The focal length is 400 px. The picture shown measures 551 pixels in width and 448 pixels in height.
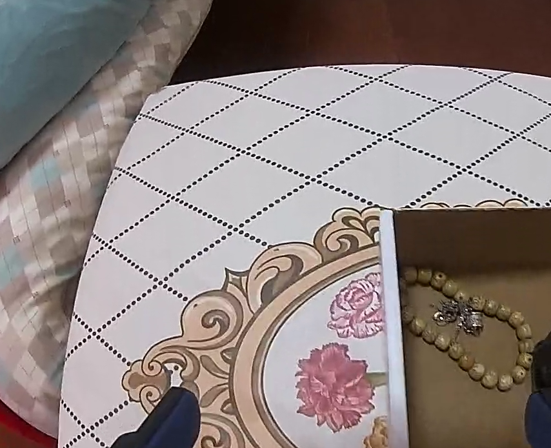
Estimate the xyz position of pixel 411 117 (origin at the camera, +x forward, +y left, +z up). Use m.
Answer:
(0.289, -0.102, 0.085)

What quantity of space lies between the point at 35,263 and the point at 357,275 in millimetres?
267

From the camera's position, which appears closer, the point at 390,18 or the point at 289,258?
the point at 289,258

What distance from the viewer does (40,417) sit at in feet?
0.901

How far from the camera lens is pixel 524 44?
96.0cm

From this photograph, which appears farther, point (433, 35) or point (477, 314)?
point (433, 35)

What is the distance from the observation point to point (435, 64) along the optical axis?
95.6 centimetres

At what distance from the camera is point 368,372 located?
0.205 m

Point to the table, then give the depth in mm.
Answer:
[293, 146], 297 mm

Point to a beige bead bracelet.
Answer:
(480, 352)

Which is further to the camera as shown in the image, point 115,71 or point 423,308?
point 115,71

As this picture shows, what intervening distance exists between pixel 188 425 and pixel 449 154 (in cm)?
24.9

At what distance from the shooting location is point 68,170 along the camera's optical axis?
1.110 ft

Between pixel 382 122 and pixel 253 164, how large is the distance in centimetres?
10.2

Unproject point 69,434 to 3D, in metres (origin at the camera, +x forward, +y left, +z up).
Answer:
(0.223, 0.154, -0.137)

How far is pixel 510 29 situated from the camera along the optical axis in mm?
1006

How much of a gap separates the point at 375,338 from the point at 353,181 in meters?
0.110

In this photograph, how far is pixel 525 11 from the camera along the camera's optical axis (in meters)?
1.052

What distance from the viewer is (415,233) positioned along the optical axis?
7.24 inches
